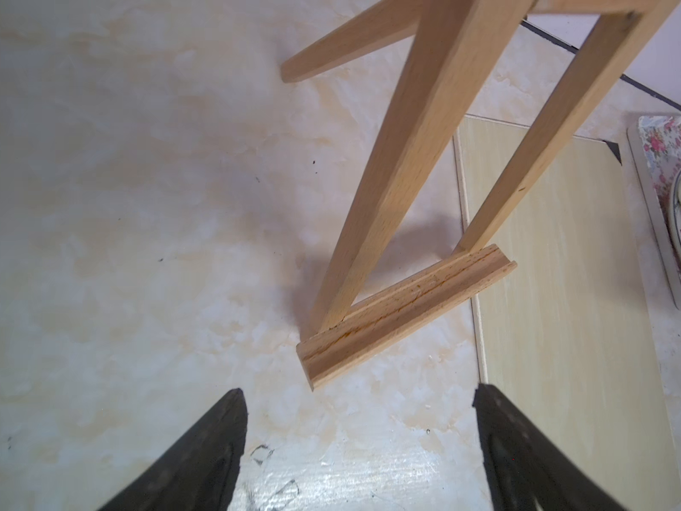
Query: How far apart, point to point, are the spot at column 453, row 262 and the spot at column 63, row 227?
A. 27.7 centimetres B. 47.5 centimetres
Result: A
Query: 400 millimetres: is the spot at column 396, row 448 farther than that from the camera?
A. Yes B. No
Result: B
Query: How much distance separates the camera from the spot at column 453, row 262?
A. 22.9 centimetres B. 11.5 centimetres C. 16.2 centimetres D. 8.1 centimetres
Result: A
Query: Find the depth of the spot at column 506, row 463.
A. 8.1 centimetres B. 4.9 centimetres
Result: A
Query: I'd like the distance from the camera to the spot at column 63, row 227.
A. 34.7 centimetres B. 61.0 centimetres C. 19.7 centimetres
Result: C
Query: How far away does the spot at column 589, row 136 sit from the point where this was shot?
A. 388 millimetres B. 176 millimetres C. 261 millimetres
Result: A
